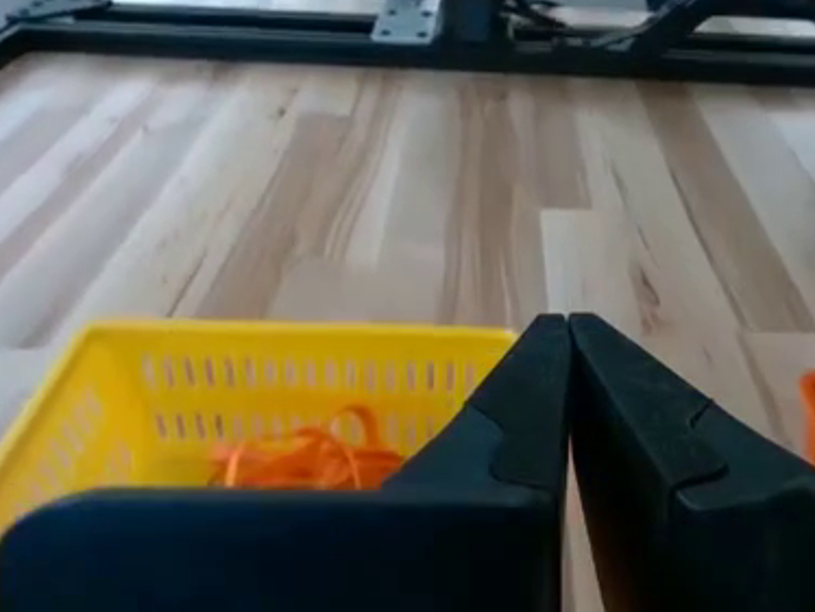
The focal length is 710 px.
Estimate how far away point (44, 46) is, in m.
0.570
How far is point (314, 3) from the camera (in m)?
0.674
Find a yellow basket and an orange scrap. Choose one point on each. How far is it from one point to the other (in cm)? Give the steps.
Yellow basket: pixel (162, 390), depth ≈ 24.7 cm
Orange scrap: pixel (308, 460), depth ≈ 22.7 cm
Gap in the image plane ≈ 6.0 cm
Depth gap = 24.7 − 22.7 = 2.0 cm
Total distance = √(gap in the image plane² + depth gap²) = √(6.0² + 2.0²) = 6.3 cm
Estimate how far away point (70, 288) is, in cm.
33.8
